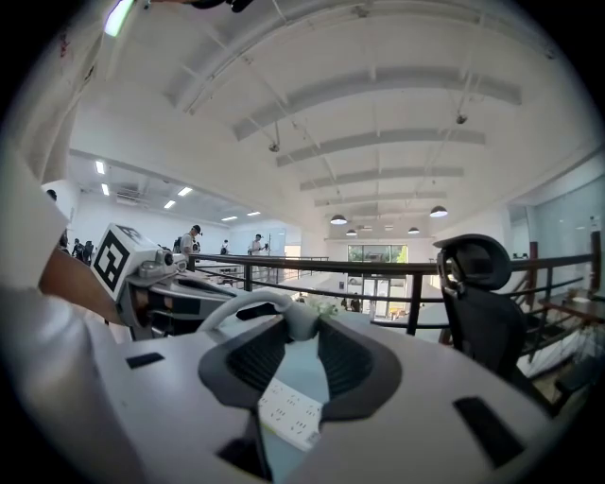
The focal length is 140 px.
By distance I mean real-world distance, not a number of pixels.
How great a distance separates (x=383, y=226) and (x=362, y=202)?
1625mm

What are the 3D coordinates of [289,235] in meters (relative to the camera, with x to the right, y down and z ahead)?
(-0.598, -0.303, 5.631)

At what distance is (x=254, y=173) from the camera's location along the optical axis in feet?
10.76

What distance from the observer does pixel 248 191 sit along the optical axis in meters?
3.16

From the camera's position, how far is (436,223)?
484.1 centimetres

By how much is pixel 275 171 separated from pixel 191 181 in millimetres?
2498

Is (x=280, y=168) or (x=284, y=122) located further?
(x=280, y=168)

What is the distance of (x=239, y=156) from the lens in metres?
2.82

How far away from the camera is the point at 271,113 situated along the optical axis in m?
2.11

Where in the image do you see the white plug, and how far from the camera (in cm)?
(301, 318), 9.7 cm

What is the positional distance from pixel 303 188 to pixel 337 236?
9.830 feet

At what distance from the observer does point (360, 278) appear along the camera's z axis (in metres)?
6.93

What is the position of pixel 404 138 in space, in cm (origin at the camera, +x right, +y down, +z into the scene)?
(225.6, -239.0, 241.8)

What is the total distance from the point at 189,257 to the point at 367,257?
651.8 cm

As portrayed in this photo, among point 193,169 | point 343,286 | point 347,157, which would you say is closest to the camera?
point 193,169

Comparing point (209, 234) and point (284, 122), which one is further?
point (209, 234)

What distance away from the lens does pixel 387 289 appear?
6670mm

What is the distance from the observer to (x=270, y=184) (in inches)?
150.99
